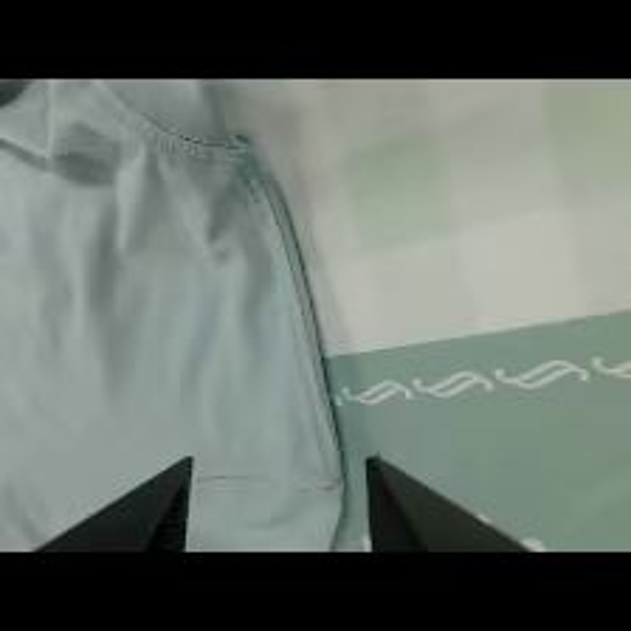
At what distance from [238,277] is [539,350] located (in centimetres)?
13.9

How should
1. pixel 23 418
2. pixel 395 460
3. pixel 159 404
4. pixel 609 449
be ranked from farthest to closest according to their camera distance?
pixel 23 418, pixel 159 404, pixel 395 460, pixel 609 449

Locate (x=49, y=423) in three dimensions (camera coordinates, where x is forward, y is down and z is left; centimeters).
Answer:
(43.5, 4.9, 15.1)

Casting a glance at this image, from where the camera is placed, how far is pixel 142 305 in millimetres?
351

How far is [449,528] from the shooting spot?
14.1 cm

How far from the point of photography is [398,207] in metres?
0.25

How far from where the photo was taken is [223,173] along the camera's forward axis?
0.968 feet

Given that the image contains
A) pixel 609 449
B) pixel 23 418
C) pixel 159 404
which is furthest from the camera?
pixel 23 418

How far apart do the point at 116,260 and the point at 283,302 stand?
0.11m

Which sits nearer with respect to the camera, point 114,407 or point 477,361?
point 477,361

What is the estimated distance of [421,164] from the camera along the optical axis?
0.24 metres

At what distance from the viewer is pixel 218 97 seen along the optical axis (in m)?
0.29

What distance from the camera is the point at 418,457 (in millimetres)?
278

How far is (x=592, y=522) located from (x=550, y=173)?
129 millimetres

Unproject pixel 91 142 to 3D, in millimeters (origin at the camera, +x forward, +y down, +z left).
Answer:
(338, -109, 95)

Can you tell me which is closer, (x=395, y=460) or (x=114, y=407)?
(x=395, y=460)

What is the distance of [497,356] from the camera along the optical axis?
246 mm

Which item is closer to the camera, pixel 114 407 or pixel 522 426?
pixel 522 426

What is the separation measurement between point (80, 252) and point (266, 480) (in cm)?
16.6

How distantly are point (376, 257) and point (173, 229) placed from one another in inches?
4.35

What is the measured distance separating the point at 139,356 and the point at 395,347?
0.16 meters

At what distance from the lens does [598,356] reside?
226 mm

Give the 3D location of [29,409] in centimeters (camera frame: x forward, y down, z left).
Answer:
(44.5, 4.0, 16.8)
